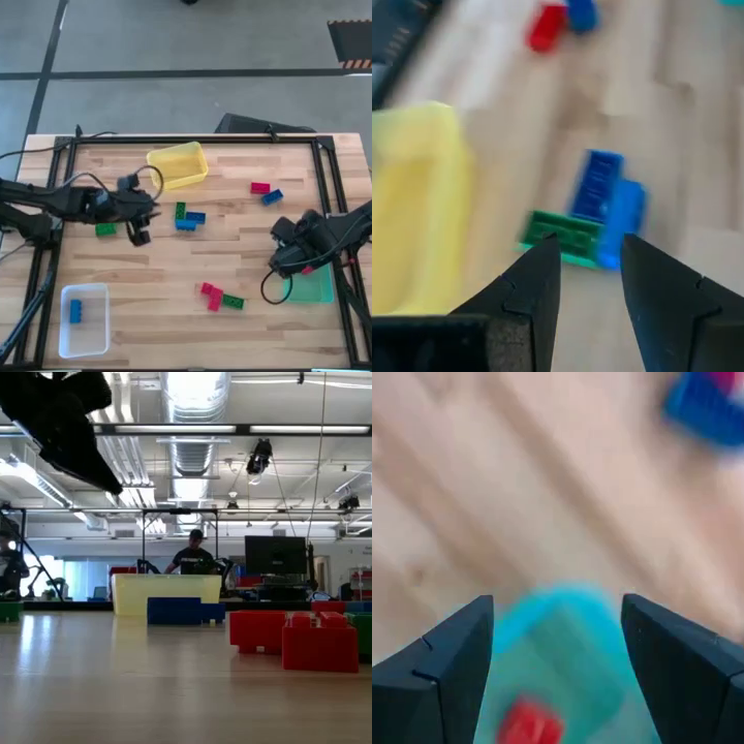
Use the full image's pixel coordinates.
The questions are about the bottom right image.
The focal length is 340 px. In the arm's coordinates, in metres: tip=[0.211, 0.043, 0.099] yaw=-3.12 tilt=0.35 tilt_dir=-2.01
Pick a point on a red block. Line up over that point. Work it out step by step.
Red block: at (530, 721)
Going straight down, the gripper lands at: (521, 574)
Offset right in the picture ≈ 0.004 m
Offset up in the picture ≈ -0.095 m
Picture right, in the arm's axes = (cos(yaw), sin(yaw)) = (cos(-3.12), sin(-3.12)) = (-1.000, -0.022)
Picture up, in the arm's axes = (-sin(yaw), cos(yaw)) = (0.022, -1.000)
Move = offset right × picture right + offset up × picture up = 0.004 × (-1.000, -0.022) + (-0.095) × (0.022, -1.000) = (-0.006, 0.095) m
New position = tip + move = (0.211, 0.043) + (-0.006, 0.095) = (0.205, 0.138) m
Length of the move = √((-0.006)² + 0.095²) = 0.095 m
Lined up before moving (within 0.02 m)? 0.095 ≥ 0.02, so no
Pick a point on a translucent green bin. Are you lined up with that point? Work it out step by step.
Translucent green bin: at (556, 651)
Going straight down, the gripper lands at: (521, 574)
Offset right in the picture ≈ 0.025 m
Offset up in the picture ≈ -0.055 m
Picture right, in the arm's axes = (cos(yaw), sin(yaw)) = (cos(-3.12), sin(-3.12)) = (-1.000, -0.022)
Picture up, in the arm's axes = (-sin(yaw), cos(yaw)) = (0.022, -1.000)
Move = offset right × picture right + offset up × picture up = 0.025 × (-1.000, -0.022) + (-0.055) × (0.022, -1.000) = (-0.026, 0.054) m
New position = tip + move = (0.211, 0.043) + (-0.026, 0.054) = (0.185, 0.097) m
Length of the move = √((-0.026)² + 0.054²) = 0.060 m
Lined up (within 0.02 m)? 0.060 ≥ 0.02, so no
